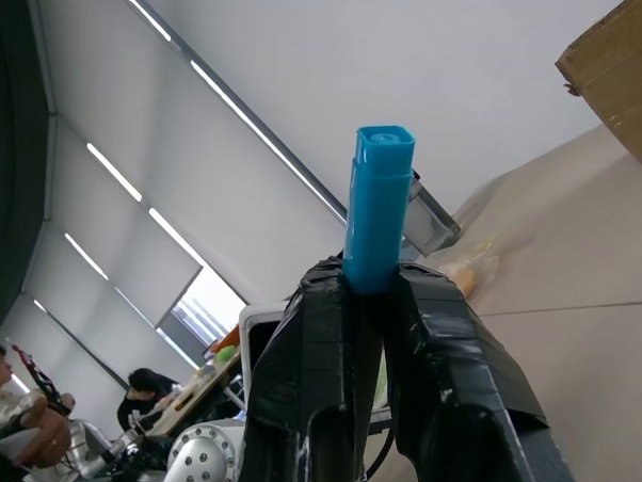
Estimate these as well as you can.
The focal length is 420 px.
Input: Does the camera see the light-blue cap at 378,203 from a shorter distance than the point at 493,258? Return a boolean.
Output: true
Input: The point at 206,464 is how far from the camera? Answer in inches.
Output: roughly 11.1 in
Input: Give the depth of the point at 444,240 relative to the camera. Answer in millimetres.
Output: roughly 706 mm
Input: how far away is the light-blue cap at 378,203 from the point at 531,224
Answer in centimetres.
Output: roughly 47.2 cm
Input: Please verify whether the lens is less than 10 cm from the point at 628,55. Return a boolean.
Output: false
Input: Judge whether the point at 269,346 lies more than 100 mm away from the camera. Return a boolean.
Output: false
